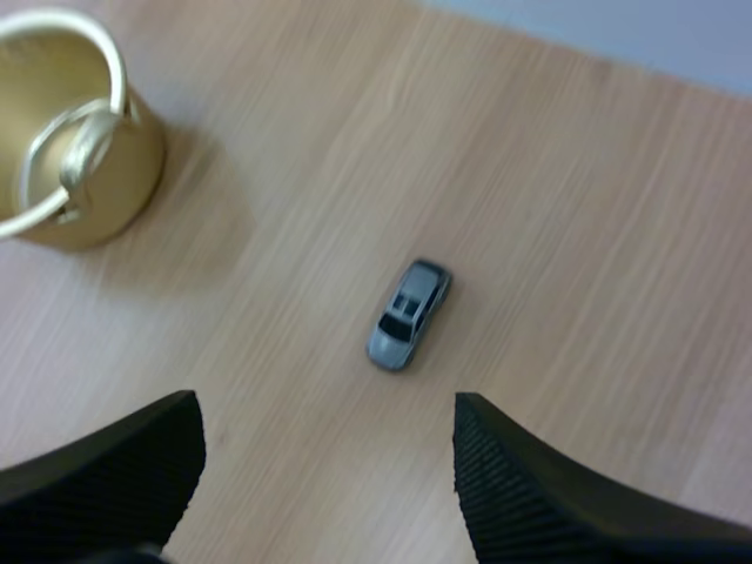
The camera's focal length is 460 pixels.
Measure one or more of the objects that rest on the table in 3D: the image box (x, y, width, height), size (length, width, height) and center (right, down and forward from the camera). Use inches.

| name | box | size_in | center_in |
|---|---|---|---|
| gray toy car | [367, 260, 85, 111] | [2.5, 1.0, 0.8] | [0.8, 0.8, 10.2] |

